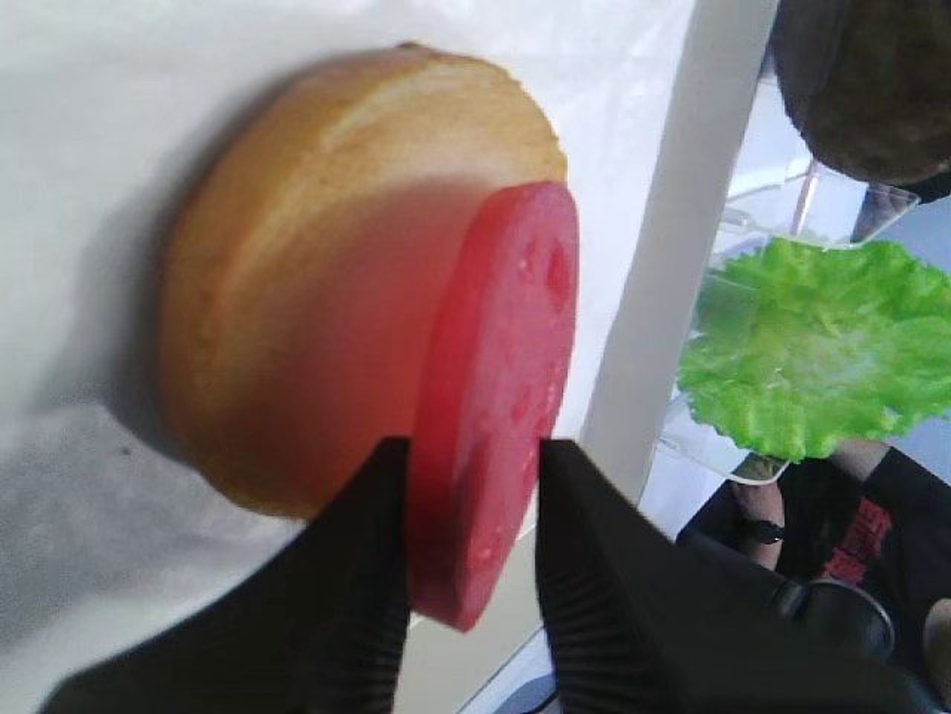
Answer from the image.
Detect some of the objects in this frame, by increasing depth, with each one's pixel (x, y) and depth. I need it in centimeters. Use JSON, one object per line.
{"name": "white paper", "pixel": [110, 112], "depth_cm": 9.8}
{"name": "brown burger patty", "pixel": [867, 84], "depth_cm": 24.2}
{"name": "green lettuce", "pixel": [797, 351], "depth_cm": 30.7}

